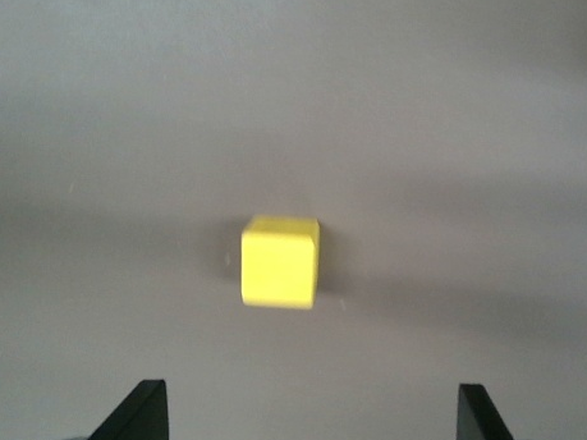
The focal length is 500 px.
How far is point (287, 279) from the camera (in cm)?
33.7
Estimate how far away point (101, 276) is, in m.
0.393
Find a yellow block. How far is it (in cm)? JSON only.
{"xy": [279, 246], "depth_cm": 33.1}
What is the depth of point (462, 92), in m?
0.354
